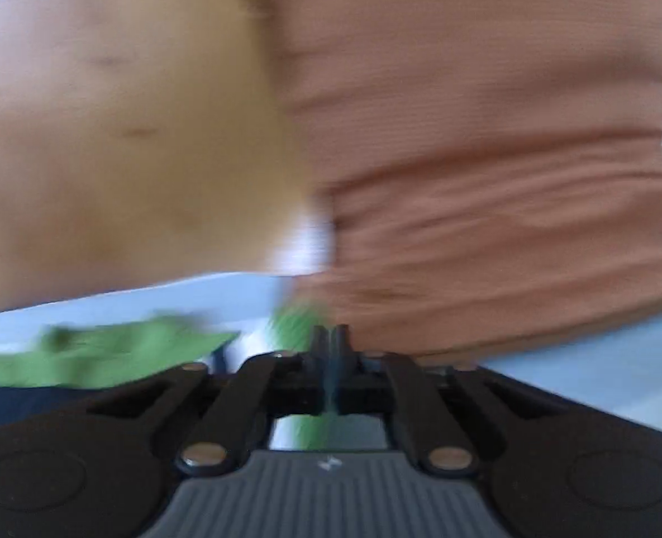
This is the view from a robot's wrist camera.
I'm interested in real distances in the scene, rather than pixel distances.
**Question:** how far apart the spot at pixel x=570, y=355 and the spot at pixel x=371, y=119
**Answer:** 18.5 cm.

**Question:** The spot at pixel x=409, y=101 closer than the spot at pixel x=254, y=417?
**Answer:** Nope.

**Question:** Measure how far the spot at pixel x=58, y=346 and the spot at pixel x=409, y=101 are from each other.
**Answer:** 30.7 cm.

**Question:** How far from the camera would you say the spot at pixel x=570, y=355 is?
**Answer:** 18.4 cm.

